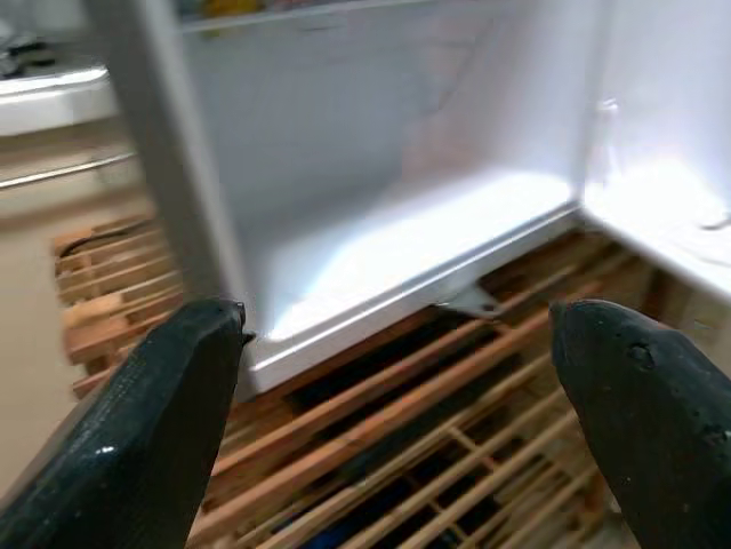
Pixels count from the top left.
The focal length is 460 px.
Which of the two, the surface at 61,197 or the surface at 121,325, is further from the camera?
The surface at 61,197.
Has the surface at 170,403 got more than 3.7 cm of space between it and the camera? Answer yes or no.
Yes.
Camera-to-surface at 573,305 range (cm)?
9.7 cm.
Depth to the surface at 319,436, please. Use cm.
33.2 cm.
